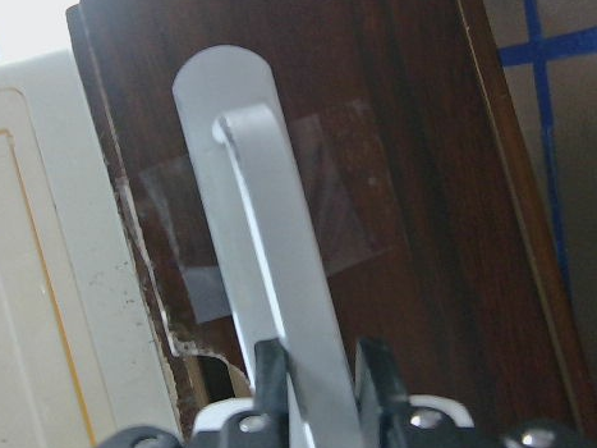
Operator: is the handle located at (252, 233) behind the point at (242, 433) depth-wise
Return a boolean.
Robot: True
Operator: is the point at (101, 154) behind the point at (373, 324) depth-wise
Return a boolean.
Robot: True
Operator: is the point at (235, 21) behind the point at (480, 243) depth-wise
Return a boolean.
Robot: False
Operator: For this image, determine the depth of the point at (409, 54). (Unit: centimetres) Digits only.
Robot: 30.2
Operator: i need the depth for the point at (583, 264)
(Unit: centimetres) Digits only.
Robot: 29.3
